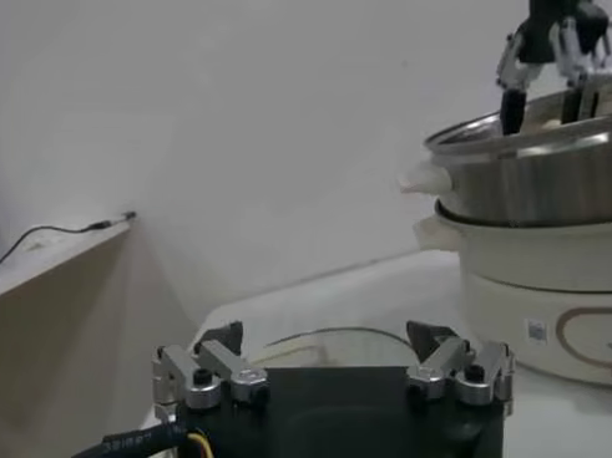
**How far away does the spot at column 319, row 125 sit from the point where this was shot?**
28.0 in

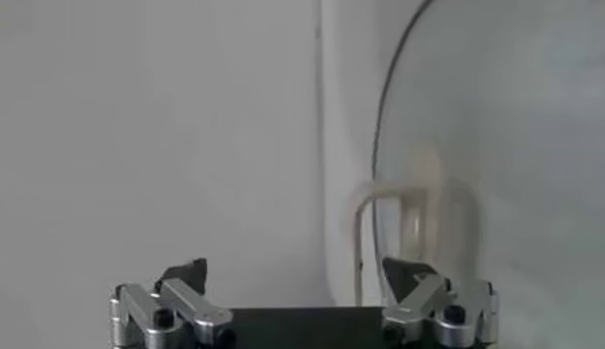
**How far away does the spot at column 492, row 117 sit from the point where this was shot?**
8.3 in

